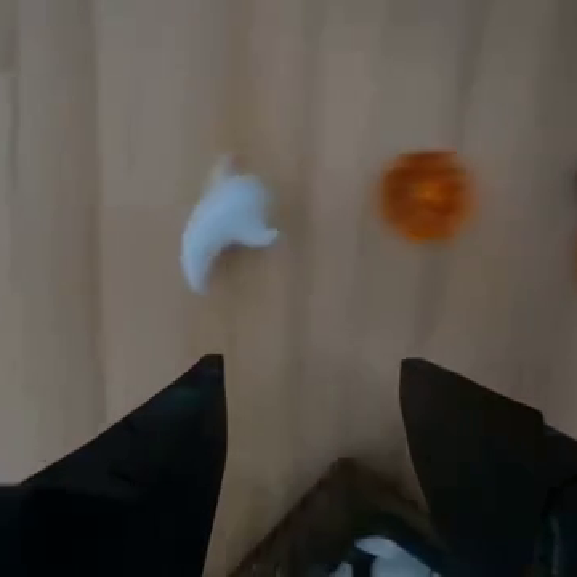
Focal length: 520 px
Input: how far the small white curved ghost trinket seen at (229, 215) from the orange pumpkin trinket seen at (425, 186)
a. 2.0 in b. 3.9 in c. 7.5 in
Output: a.
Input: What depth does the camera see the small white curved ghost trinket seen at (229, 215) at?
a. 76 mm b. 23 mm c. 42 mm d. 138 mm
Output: d.
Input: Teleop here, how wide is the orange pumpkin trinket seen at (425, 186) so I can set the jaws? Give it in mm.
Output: 23 mm
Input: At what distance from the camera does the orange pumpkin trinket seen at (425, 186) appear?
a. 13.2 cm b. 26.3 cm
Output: a.
